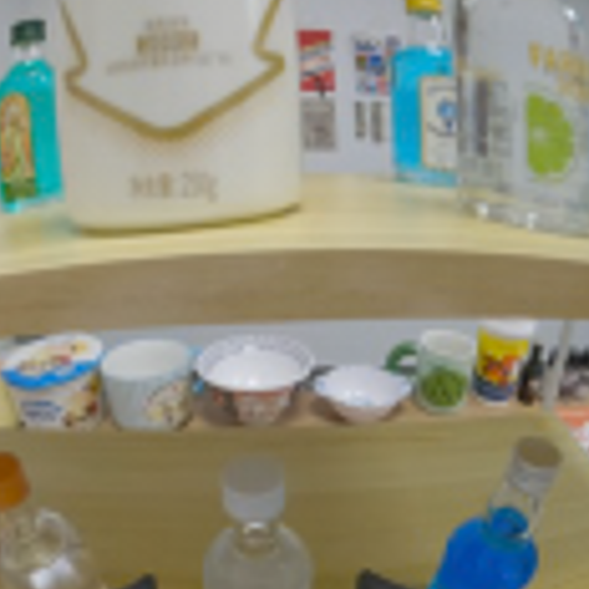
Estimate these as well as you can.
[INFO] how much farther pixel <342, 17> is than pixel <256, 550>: 59.4 inches
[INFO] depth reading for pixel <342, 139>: 70.9 inches
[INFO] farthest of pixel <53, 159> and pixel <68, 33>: pixel <53, 159>
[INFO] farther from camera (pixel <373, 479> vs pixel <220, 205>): pixel <373, 479>
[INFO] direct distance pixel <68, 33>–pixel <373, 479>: 10.3 inches
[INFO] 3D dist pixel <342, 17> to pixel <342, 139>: 22.7 inches
